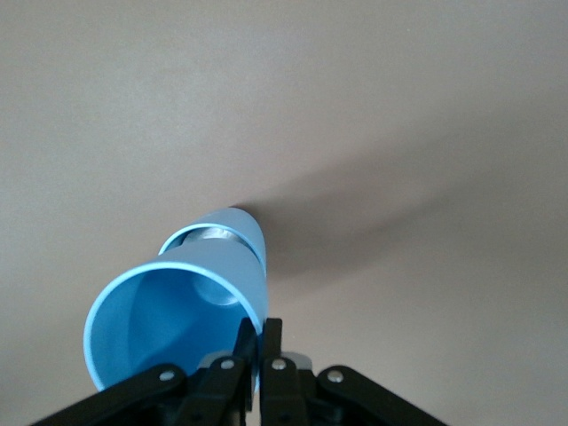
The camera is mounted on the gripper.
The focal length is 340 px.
What depth does the camera see the spot at <389, 44> at?
A) 125.5 cm
B) 61.4 cm
C) 14.7 cm
D) 30.0 cm
D
Tell me the distance between the camera and the light blue cup at pixel <177, 306>.
A) 9.3 cm
B) 2.0 cm
C) 4.3 cm
D) 20.1 cm
D
I need the actual distance from the light blue cup at pixel <177, 306> to the spot at <49, 145>, not the on-screen one.
A) 23.7 cm
B) 40.3 cm
A
Tell me: the spot at <29, 355> or the spot at <201, 155>, which is nearer the camera?
A) the spot at <29, 355>
B) the spot at <201, 155>
B
Report the depth value at the spot at <440, 124>.
A) 144.1 cm
B) 307.9 cm
C) 67.4 cm
D) 31.5 cm
D
